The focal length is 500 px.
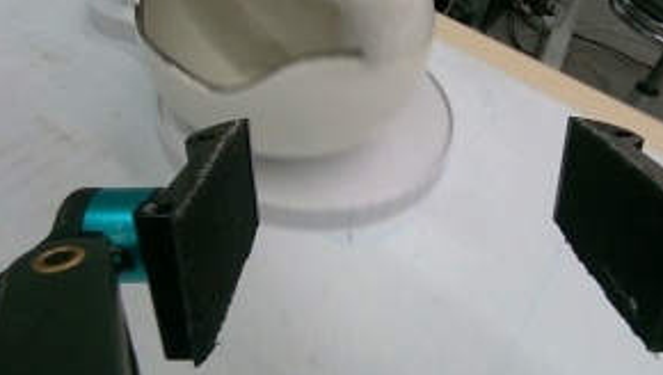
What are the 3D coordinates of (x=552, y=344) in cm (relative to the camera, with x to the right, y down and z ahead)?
(9.7, 6.9, 21.2)

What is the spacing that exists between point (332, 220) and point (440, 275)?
5.7 cm

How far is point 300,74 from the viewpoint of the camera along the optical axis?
0.18 metres

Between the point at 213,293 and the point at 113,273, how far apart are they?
23mm

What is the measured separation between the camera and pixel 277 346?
20.0cm

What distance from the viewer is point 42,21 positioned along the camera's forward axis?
326mm

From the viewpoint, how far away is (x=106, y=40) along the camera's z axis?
1.053ft

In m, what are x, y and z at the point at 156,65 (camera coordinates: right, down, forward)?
(-0.070, -0.050, 0.205)

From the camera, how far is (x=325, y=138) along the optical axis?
216 mm

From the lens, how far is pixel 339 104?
7.72 inches

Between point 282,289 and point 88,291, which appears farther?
point 282,289

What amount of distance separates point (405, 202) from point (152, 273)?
7.25 inches

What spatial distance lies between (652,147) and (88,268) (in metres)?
0.38

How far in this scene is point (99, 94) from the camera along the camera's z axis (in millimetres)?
286

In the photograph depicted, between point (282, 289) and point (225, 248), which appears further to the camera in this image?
point (282, 289)

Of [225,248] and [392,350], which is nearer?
[225,248]

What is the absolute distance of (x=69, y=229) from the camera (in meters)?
0.08

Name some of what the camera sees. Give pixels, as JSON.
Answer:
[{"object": "bowl", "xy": [284, 33]}]
